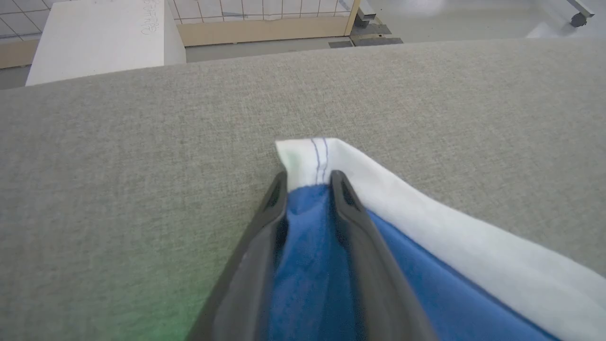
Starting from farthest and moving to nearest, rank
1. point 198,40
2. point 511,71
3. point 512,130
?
point 198,40
point 511,71
point 512,130

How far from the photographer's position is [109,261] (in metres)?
0.085

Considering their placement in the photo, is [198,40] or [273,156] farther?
[198,40]

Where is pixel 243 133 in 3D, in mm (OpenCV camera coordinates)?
(-29, -15, 119)

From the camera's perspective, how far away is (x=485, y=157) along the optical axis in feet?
0.418

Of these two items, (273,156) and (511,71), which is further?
(511,71)

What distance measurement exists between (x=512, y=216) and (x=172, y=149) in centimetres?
16.9

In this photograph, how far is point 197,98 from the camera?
4.97 inches

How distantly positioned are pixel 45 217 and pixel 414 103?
19.1 cm

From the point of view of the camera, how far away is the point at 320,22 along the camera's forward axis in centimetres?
63.7

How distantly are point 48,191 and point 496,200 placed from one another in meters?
0.208

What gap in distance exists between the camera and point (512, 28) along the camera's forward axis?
0.859 m

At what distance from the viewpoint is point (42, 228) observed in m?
0.088

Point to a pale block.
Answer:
[100, 38]

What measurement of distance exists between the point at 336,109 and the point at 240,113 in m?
0.053

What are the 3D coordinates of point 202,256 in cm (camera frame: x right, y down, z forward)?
(-3.8, 3.7, 9.0)

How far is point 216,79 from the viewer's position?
5.35 inches

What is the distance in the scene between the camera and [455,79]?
6.30 inches
